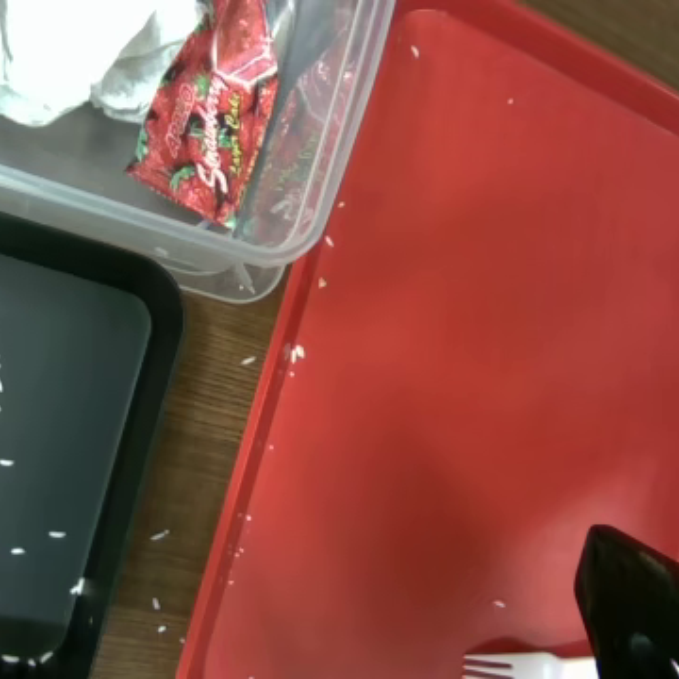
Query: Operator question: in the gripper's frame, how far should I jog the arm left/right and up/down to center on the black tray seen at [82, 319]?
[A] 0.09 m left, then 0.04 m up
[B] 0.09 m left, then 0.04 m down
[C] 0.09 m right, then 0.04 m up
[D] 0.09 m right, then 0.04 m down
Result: [B]
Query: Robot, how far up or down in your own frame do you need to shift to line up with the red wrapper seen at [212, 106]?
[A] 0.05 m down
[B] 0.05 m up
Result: [B]
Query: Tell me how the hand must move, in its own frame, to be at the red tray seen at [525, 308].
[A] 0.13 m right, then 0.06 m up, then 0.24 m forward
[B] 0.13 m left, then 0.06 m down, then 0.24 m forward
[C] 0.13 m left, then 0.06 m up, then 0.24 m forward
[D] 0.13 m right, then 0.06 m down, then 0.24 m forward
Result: [D]
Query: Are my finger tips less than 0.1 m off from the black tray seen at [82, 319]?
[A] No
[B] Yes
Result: [A]
